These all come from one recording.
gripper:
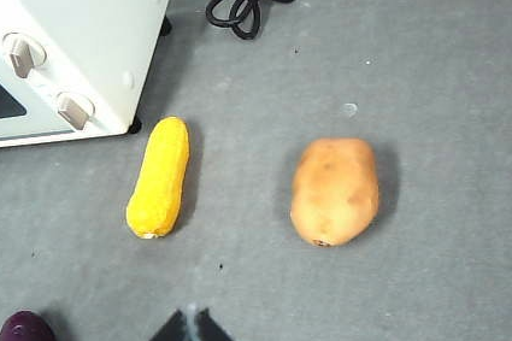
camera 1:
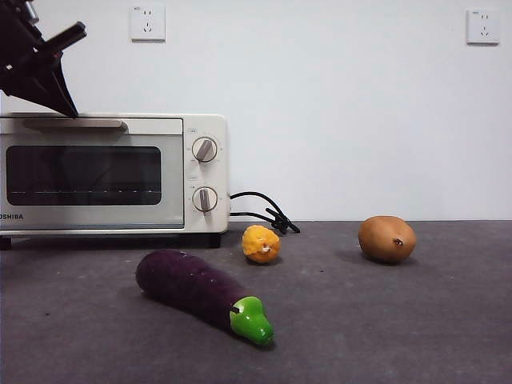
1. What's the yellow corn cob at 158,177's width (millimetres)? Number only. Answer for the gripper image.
42
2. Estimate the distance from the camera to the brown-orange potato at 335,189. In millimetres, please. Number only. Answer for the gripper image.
392
